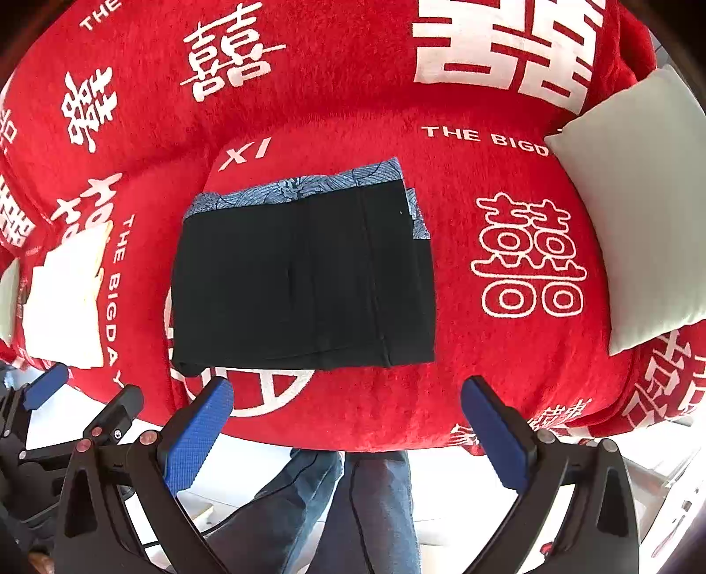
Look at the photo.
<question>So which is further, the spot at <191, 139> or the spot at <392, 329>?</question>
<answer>Depth comparison of the spot at <191, 139> and the spot at <392, 329>: the farther is the spot at <191, 139>.</answer>
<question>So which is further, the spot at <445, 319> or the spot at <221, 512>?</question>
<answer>Depth comparison of the spot at <445, 319> and the spot at <221, 512>: the farther is the spot at <221, 512>.</answer>
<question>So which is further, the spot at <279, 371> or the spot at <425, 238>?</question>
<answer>Depth comparison of the spot at <279, 371> and the spot at <425, 238>: the farther is the spot at <279, 371>.</answer>
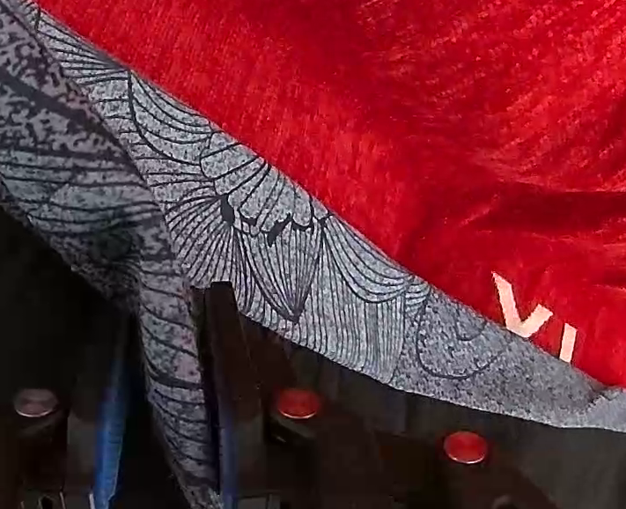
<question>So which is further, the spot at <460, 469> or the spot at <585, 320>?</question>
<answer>Depth comparison of the spot at <460, 469> and the spot at <585, 320>: the farther is the spot at <585, 320>.</answer>
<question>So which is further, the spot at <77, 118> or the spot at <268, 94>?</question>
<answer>Depth comparison of the spot at <77, 118> and the spot at <268, 94>: the farther is the spot at <268, 94>.</answer>
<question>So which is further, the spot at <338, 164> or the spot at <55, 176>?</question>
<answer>Depth comparison of the spot at <338, 164> and the spot at <55, 176>: the farther is the spot at <338, 164>.</answer>
